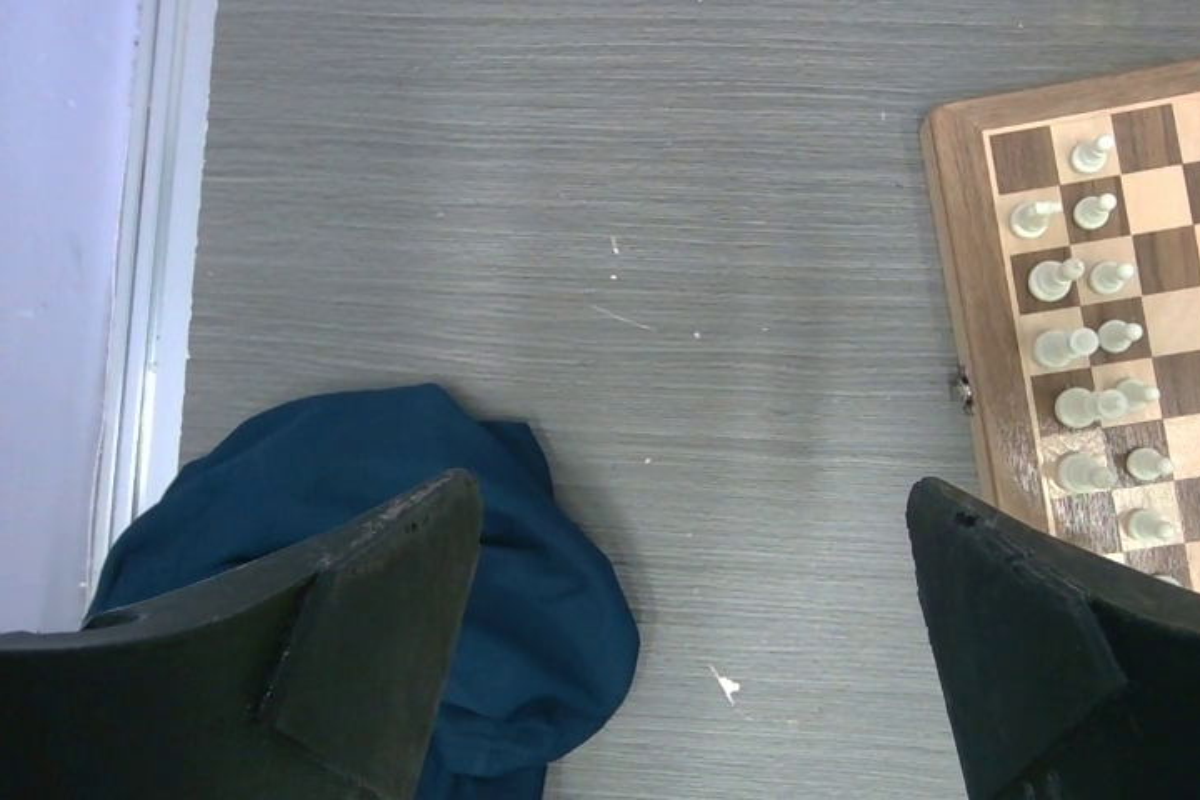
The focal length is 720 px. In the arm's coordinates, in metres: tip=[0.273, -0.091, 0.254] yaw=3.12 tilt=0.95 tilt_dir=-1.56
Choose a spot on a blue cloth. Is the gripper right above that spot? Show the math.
Blue cloth: pixel (327, 454)
Where the gripper would land: (714, 473)
Offset right in the image ≈ -0.182 m
Offset up in the image ≈ 0.009 m
Image right, in the arm's axes = (cos(yaw), sin(yaw)) = (cos(3.12), sin(3.12)) = (-1.000, 0.022)
Image up, in the arm's axes = (-sin(yaw), cos(yaw)) = (-0.022, -1.000)
Move = offset right × image right + offset up × image up = -0.182 × (-1.000, 0.022) + 0.009 × (-0.022, -1.000) = (0.182, -0.013) m
Target = tip + move = (0.273, -0.091) + (0.182, -0.013) = (0.455, -0.104) m
Distance to move = √(0.182² + (-0.013)²) = 0.182 m
Lined up (within 0.02 m)? 0.182 ≥ 0.02, so no
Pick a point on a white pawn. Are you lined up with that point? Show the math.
White pawn: pixel (1054, 274)
Where the gripper would land: (714, 473)
Offset right in the image ≈ 0.160 m
Offset up in the image ≈ 0.094 m
Image right, in the arm's axes = (cos(yaw), sin(yaw)) = (cos(3.12), sin(3.12)) = (-1.000, 0.022)
Image up, in the arm's axes = (-sin(yaw), cos(yaw)) = (-0.022, -1.000)
Move = offset right × image right + offset up × image up = 0.160 × (-1.000, 0.022) + 0.094 × (-0.022, -1.000) = (-0.162, -0.090) m
Target = tip + move = (0.273, -0.091) + (-0.162, -0.090) = (0.111, -0.181) m
Distance to move = √((-0.162)² + (-0.090)²) = 0.185 m
Lined up (within 0.02 m)? 0.185 ≥ 0.02, so no
